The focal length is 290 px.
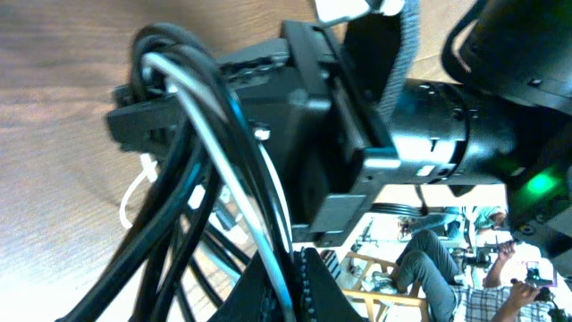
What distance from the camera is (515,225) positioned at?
14.8 cm

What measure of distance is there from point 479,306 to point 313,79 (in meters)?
2.010

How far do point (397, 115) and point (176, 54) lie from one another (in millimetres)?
92

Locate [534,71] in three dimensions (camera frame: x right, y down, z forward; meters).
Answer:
(0.101, -0.037, 0.117)

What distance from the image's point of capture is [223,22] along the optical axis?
18.09 inches

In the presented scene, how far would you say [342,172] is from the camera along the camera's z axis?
114 mm

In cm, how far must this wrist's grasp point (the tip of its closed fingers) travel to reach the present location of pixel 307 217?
3.4

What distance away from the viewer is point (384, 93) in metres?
0.115

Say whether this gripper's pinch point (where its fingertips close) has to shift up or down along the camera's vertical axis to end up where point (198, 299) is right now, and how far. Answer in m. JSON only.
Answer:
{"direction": "down", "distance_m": 0.146}

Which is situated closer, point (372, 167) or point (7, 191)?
point (372, 167)

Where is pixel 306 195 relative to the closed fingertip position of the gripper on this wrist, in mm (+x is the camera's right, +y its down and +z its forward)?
(9, -19, 35)

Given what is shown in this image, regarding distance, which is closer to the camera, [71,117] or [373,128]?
[373,128]

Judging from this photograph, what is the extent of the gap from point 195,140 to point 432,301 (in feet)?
6.292

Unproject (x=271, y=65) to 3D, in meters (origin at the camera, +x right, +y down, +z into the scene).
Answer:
(-0.007, -0.042, 0.127)

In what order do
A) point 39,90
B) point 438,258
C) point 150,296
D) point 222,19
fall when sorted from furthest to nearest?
point 438,258
point 222,19
point 39,90
point 150,296

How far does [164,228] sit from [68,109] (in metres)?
0.267

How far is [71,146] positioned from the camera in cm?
28.3

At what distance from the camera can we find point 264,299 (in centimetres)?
6.8

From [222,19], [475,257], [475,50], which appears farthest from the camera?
[475,257]

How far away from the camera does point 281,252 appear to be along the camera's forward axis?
0.080m

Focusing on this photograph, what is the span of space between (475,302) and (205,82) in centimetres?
205.6

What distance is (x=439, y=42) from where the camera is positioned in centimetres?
68.6

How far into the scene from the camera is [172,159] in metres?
0.099

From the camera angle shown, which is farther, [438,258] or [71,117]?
[438,258]

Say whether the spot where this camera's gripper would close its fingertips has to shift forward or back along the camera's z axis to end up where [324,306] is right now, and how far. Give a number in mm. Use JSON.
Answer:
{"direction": "back", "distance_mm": 35}

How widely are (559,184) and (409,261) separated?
5.787 feet

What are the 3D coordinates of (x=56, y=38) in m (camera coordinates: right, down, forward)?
(-0.226, -0.120, 0.281)
